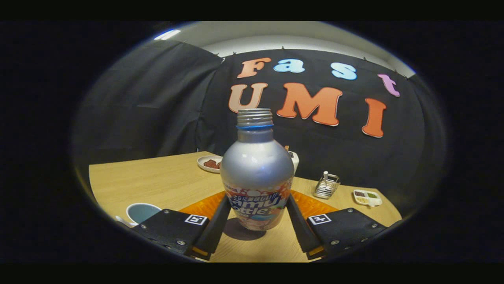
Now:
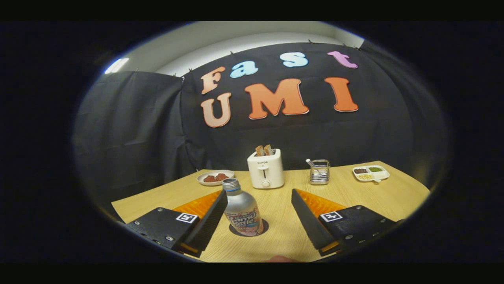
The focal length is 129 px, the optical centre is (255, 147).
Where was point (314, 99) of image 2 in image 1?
[347, 115]
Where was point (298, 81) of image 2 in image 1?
[340, 93]
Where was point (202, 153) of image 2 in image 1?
[210, 135]
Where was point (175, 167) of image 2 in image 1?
[177, 142]
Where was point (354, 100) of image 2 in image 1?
[382, 127]
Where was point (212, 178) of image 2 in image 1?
[213, 163]
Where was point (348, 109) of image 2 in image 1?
[374, 133]
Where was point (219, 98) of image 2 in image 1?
[253, 85]
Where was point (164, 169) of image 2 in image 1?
[164, 140]
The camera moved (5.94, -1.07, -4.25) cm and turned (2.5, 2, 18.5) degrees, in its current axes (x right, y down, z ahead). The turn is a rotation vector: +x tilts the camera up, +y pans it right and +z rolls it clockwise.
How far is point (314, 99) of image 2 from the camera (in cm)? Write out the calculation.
Same point in image 1: (347, 115)
Lens distortion: too large to triangulate
Estimated depth ≈ 65.3 cm
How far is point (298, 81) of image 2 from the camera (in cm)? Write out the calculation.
Same point in image 1: (340, 93)
Lens distortion: too large to triangulate
Estimated depth ≈ 65.9 cm
